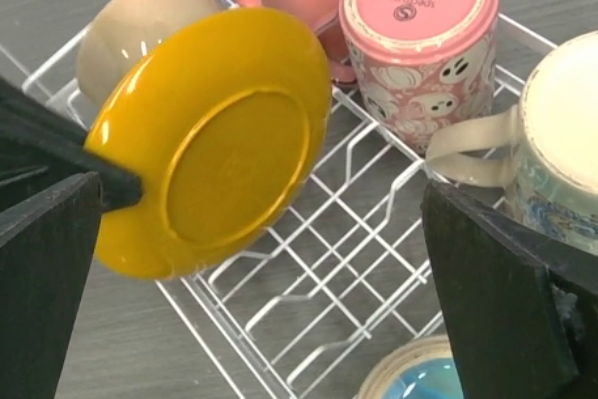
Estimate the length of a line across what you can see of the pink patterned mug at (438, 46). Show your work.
Physical span ≈ 7.7 cm
Opposite edges: (350, 46), (495, 46)
Apparent span = 495 − 350 = 145 px
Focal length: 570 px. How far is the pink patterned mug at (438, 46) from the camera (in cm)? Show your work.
Depth = focal length × physical span ÷ apparent span = 570 × 7.7 ÷ 145 = 30.3 cm
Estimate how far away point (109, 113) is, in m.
0.219
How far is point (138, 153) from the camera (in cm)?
22.4
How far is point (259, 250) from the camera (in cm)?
43.3
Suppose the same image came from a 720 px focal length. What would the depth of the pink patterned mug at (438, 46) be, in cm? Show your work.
Depth = focal length × physical span ÷ apparent span = 720 × 7.7 ÷ 145 = 38.2 cm
